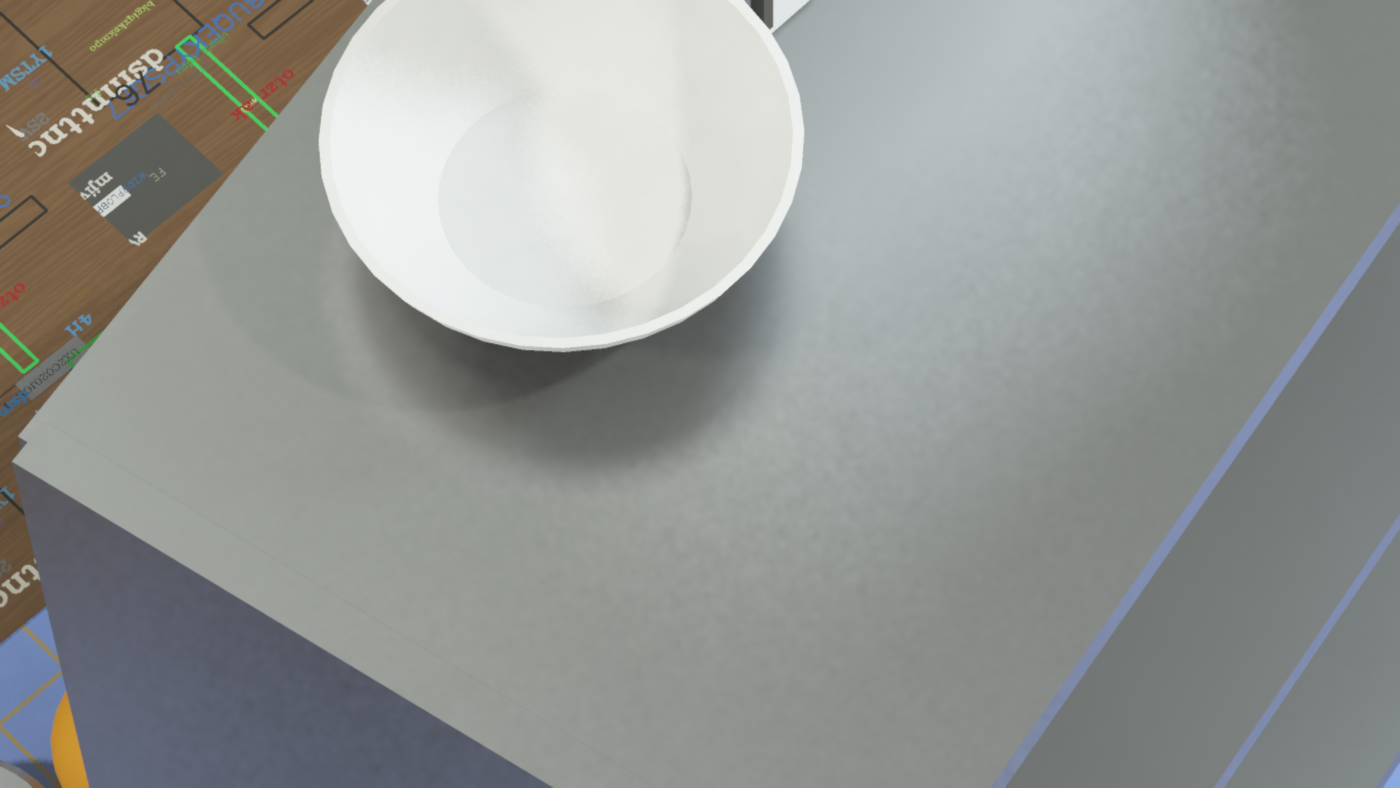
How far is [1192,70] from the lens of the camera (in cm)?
166.0

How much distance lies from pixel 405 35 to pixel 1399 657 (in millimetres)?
665

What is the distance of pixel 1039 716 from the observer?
1.56 metres

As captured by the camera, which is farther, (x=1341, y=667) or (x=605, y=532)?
(x=1341, y=667)

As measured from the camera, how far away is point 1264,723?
73.67 inches

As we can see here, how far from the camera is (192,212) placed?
9.854ft

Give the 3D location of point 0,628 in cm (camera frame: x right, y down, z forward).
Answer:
(-34.5, 11.6, 289.0)

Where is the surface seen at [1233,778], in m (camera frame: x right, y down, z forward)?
(0.195, 0.141, 2.148)

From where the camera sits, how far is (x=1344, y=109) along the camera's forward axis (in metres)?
1.65

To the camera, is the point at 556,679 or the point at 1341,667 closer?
the point at 556,679

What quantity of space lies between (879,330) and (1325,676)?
0.59m

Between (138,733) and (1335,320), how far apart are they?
1.466ft

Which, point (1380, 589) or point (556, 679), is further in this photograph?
point (1380, 589)

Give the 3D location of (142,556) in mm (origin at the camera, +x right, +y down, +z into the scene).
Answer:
(-152, 44, 1600)

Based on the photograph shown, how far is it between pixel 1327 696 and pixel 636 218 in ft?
2.00

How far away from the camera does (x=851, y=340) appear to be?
161.8 centimetres

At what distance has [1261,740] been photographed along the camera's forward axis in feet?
7.07

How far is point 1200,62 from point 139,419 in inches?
12.47

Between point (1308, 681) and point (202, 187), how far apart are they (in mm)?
994

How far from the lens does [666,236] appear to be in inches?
64.18

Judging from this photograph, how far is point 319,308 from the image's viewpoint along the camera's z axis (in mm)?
1625
